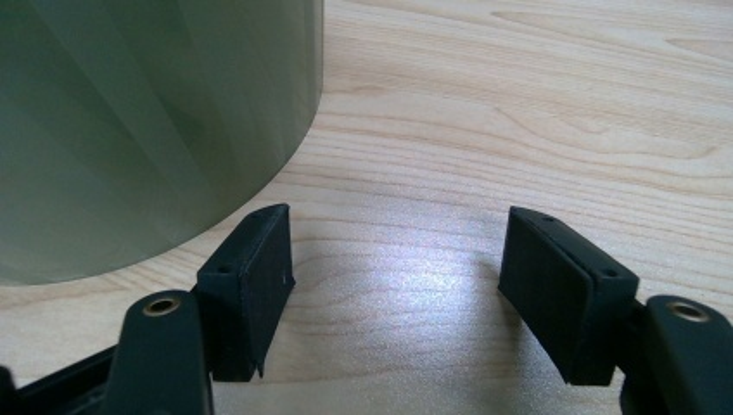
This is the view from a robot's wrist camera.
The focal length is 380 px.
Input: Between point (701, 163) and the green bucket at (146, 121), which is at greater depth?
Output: Point (701, 163).
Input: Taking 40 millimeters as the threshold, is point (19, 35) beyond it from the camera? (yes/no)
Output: Yes.
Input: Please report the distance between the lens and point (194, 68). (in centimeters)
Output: 7.5 centimeters.
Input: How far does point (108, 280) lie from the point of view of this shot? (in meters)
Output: 0.108 meters.
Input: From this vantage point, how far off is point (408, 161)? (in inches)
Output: 5.1 inches.
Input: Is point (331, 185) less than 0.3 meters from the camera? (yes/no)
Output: Yes.
